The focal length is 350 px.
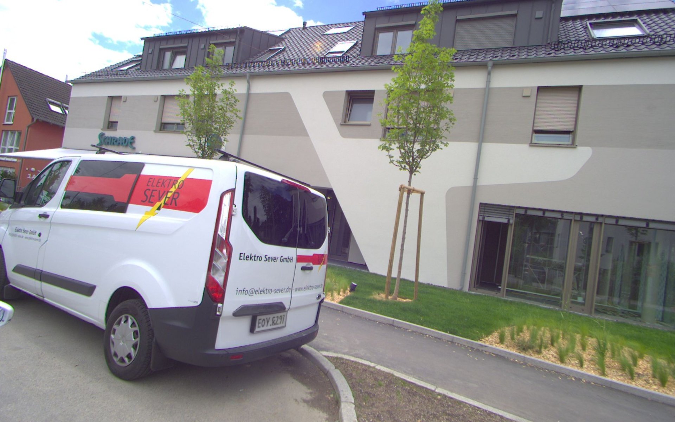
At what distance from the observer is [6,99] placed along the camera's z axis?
2696 cm

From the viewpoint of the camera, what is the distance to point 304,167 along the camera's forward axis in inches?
518

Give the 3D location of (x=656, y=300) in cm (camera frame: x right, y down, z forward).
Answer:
(862, 208, 943)

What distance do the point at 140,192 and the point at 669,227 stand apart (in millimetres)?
11848

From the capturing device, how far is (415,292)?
8.23m

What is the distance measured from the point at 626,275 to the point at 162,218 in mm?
16057

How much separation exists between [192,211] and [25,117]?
32.4 meters

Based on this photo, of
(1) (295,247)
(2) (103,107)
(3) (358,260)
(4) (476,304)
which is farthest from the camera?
(2) (103,107)

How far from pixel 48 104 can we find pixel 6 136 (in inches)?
165

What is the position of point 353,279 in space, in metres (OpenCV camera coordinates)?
(0.38, 1.50, 9.13)

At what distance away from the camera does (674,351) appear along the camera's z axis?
5.58 meters

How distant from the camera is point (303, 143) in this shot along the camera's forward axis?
43.5 feet

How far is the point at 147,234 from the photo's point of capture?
3042 millimetres

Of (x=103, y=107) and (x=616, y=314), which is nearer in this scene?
(x=616, y=314)

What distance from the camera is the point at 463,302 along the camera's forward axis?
7904mm

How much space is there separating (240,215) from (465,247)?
923cm

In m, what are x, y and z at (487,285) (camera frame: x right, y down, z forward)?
(5.99, 2.50, 13.99)

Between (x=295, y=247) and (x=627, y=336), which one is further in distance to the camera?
(x=627, y=336)

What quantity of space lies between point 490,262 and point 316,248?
13.6m

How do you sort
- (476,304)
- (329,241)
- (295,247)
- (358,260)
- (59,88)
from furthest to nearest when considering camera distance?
(59,88)
(358,260)
(476,304)
(329,241)
(295,247)

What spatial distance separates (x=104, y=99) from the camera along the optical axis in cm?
1814

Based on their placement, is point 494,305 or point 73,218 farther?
point 494,305

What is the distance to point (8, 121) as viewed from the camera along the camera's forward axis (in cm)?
2719
